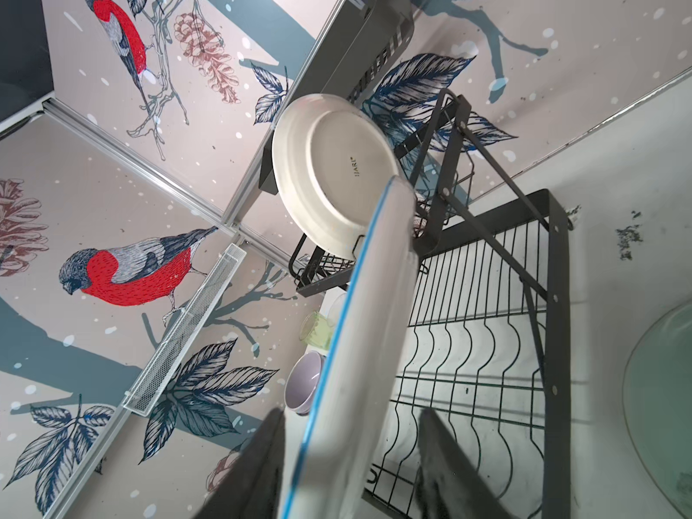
> How much distance lies between the spot at pixel (x=238, y=56) and the spot at pixel (x=527, y=36), point to point, in inches?
20.9 in
> distance from camera to the spot at pixel (x=287, y=360), in inches?
38.4 in
> Can you tell how far the spot at pixel (x=65, y=457) is from the camera, in inches?
25.1 in
> Which of the spot at pixel (x=238, y=56) and the spot at pixel (x=259, y=288) is at the front, depth-wise?
The spot at pixel (x=238, y=56)
> Which one is less deep in the scene, the spot at pixel (x=527, y=36) or the spot at pixel (x=217, y=186)?
The spot at pixel (x=527, y=36)
> How far into the scene is the spot at pixel (x=617, y=187), counting from the camera, in inches?
15.1 in
